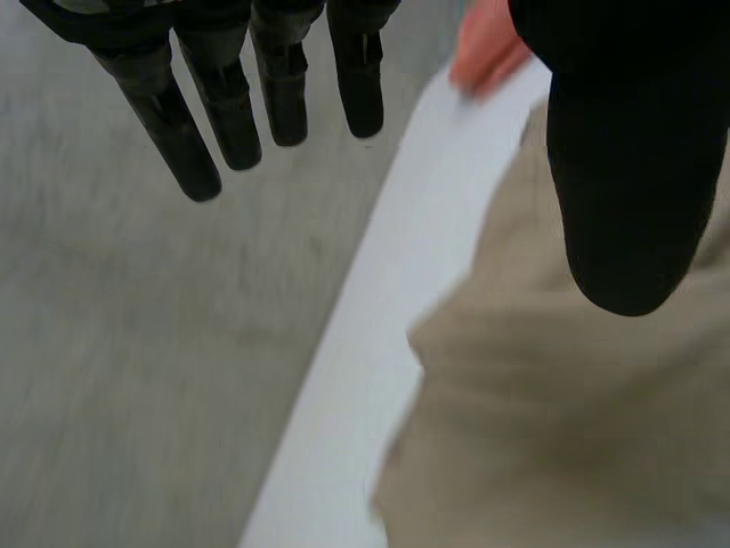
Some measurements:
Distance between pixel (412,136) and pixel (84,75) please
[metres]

Somewhere around 0.520 m.

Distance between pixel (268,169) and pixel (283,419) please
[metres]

Somewhere around 0.393 m.

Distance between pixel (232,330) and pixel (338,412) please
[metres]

Somewhere around 0.216 m.

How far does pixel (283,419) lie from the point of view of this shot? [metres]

The depth is 0.661 m.

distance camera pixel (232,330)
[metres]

Roughly 0.650 m from the viewpoint.

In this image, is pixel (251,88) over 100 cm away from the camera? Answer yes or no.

no

